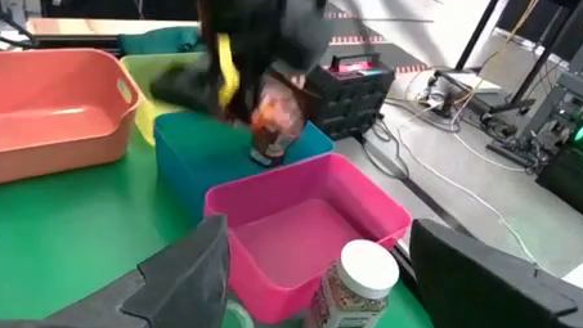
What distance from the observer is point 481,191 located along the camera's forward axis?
7.483 feet

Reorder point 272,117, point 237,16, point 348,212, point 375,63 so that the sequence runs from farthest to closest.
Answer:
point 375,63 → point 348,212 → point 272,117 → point 237,16

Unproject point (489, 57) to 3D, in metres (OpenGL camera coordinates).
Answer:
(1.566, 0.845, -3.326)

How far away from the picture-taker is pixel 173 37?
24.68 inches

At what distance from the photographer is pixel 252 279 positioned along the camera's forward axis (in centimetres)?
34.7

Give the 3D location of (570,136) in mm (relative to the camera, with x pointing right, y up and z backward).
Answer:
(1598, 154, -2407)

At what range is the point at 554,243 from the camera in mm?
2064

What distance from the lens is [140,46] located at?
24.06 inches

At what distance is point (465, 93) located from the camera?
9.999ft

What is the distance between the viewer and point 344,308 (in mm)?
313

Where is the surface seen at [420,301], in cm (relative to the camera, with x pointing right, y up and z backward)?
(13.3, -14.3, -43.8)

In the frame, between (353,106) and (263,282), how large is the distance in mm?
1950

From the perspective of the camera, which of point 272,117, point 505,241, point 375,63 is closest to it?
point 272,117

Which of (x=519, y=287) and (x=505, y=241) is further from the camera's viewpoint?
(x=505, y=241)

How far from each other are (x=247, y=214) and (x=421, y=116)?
259.0cm

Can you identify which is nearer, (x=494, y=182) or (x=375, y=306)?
(x=375, y=306)

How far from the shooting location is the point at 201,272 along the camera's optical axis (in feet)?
0.264

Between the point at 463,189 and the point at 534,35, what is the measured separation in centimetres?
163.4

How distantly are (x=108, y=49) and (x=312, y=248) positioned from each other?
482 mm

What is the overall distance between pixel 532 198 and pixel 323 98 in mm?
1337

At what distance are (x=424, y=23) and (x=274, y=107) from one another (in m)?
4.552

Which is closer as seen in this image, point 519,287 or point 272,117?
point 519,287

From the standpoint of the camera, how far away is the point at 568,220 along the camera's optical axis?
2263mm
